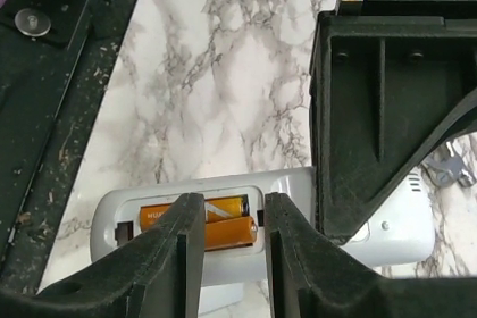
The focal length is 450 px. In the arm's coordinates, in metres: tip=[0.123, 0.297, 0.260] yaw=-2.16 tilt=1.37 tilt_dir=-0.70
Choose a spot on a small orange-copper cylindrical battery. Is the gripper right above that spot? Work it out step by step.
Small orange-copper cylindrical battery: pixel (233, 233)
Going straight down, the gripper lands at: (98, 300)
Gap right in the picture ≈ 0.012 m
Gap up in the picture ≈ -0.002 m
Picture right, in the arm's axes = (cos(yaw), sin(yaw)) = (cos(-2.16), sin(-2.16)) = (-0.556, -0.831)
Picture up, in the arm's axes = (-sin(yaw), cos(yaw)) = (0.831, -0.556)
Move = gap right × picture right + gap up × picture up = 0.012 × (-0.556, -0.831) + (-0.002) × (0.831, -0.556) = (-0.008, -0.009) m
New position = tip + move = (0.123, 0.297) + (-0.008, -0.009) = (0.115, 0.288) m
Distance to move = √((-0.008)² + (-0.009)²) = 0.012 m
Lined up (within 0.02 m)? 0.012 < 0.02, so yes
